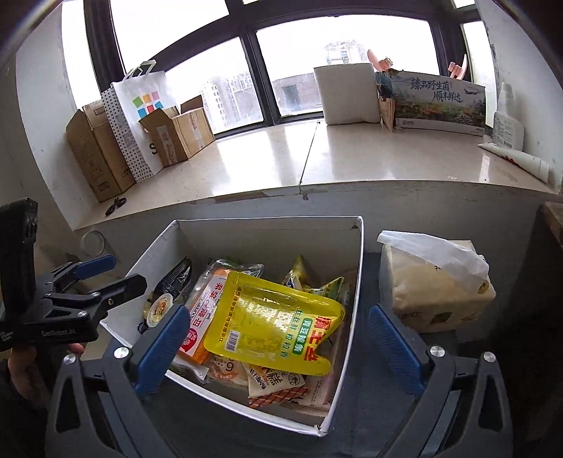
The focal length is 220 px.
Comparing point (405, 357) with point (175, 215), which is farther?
point (175, 215)

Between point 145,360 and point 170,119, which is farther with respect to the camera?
point 170,119

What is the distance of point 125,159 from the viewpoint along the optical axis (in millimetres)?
612

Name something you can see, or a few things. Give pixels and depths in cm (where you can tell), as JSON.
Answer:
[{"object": "orange flying-cake pack", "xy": [202, 317], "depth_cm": 22.6}, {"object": "yellow pouch", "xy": [278, 324], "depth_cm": 18.7}, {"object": "bagged carton", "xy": [436, 282], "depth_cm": 17.3}, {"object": "white open box", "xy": [355, 282]}, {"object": "small round jelly cup", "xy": [159, 308], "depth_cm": 22.5}]

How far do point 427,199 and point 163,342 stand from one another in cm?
32.4

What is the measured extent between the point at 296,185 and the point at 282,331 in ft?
0.64

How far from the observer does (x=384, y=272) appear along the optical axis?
0.775 ft

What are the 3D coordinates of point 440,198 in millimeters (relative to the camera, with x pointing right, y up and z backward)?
(229, 64, -236)

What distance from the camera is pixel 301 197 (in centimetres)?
29.9

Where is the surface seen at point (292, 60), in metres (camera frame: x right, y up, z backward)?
(0.054, 0.661, -0.570)

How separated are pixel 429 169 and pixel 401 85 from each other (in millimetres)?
294

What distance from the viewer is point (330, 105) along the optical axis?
1.632 feet

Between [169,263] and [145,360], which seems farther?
[169,263]

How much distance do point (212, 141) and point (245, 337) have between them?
0.81m

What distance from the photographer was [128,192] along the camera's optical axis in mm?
606

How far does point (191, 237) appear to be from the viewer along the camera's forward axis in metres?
0.34

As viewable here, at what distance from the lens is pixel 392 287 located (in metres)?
0.20

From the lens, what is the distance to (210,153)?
2.024 ft
